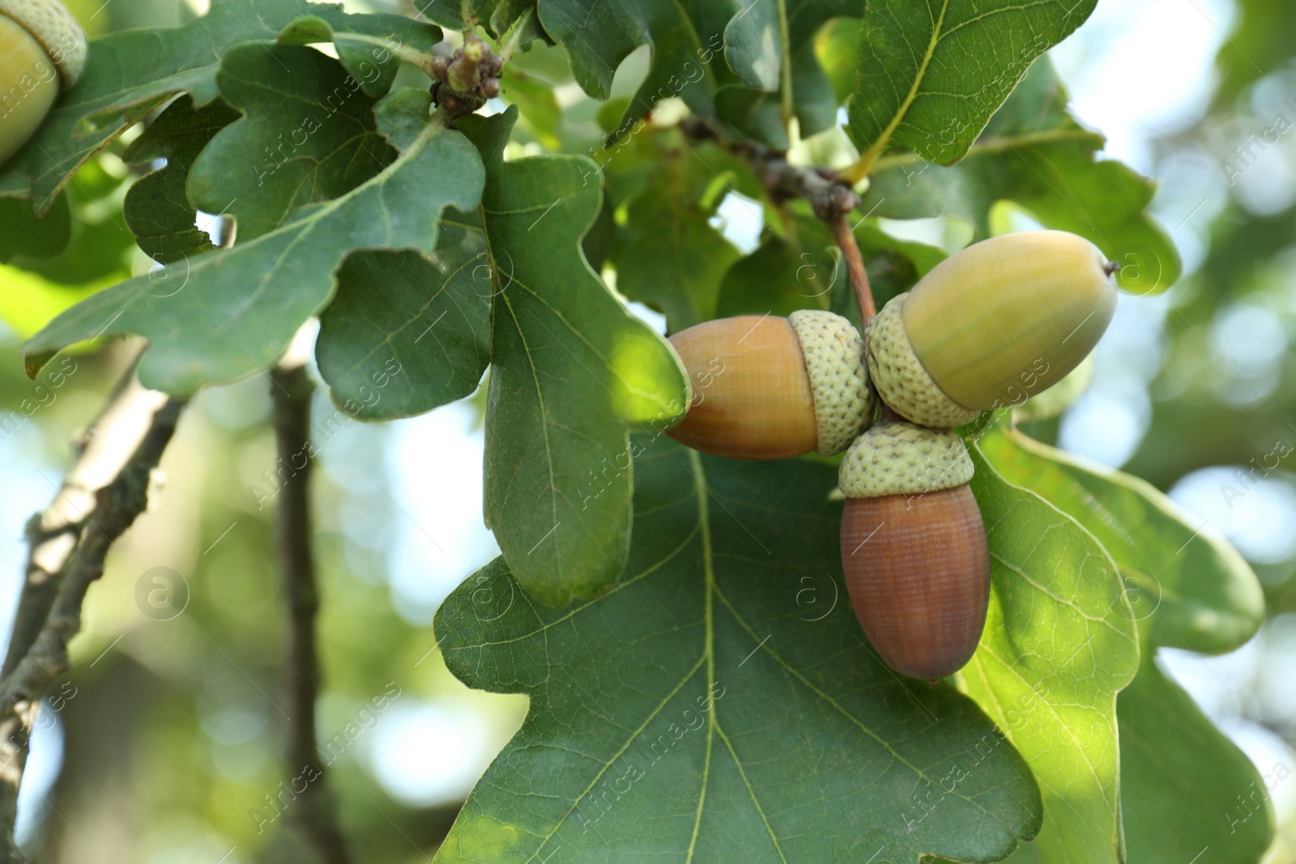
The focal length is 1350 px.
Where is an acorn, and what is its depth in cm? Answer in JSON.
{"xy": [915, 548], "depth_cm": 15.1}
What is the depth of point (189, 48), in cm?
16.1
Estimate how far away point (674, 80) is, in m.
0.192
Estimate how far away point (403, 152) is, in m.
0.145
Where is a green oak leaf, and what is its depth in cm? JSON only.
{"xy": [561, 375], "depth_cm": 14.4}
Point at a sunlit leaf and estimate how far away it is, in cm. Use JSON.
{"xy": [280, 265], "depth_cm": 13.3}
